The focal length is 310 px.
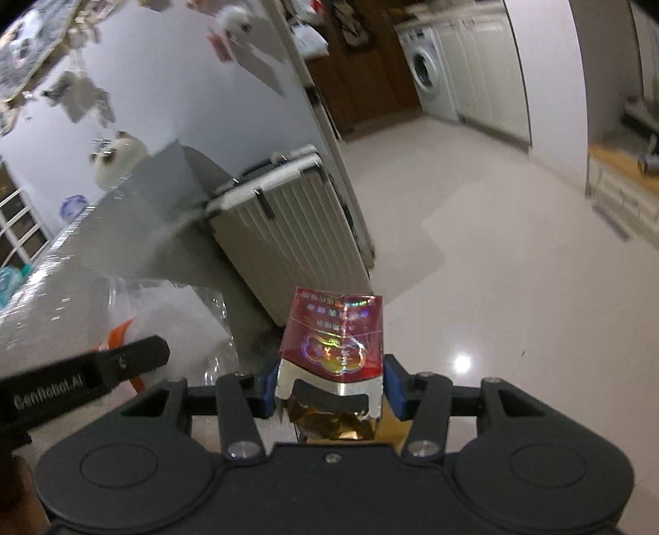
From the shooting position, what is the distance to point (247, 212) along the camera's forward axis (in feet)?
2.43

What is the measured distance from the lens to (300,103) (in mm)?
781

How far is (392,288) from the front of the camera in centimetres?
108.4

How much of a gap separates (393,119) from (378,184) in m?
1.43

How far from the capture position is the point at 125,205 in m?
0.46

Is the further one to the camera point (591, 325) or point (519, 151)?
point (519, 151)

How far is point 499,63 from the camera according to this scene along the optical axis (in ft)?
3.76

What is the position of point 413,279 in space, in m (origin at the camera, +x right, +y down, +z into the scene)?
(0.277, -0.026, 1.077)

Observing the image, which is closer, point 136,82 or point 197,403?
point 197,403

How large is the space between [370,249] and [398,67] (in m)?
2.31

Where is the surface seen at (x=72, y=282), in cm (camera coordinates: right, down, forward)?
(-35.1, -0.6, 29.5)

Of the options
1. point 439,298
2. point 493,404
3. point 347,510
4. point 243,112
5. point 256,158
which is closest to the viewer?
point 347,510

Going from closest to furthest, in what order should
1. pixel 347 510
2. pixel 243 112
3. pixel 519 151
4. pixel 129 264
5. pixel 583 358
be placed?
1. pixel 347 510
2. pixel 129 264
3. pixel 583 358
4. pixel 243 112
5. pixel 519 151

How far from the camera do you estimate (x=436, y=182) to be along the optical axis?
1515 mm

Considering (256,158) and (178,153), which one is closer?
(178,153)

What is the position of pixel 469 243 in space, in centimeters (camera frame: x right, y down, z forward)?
(51.3, -16.6, 110.1)

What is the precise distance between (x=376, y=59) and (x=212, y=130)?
236.0 centimetres

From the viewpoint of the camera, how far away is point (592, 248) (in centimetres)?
83.4

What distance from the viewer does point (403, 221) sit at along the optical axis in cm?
136.0

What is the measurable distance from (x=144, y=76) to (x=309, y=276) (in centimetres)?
83.1

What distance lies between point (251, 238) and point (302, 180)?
209mm

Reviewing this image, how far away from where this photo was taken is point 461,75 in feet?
5.19

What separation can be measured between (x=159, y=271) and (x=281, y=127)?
56.8 cm
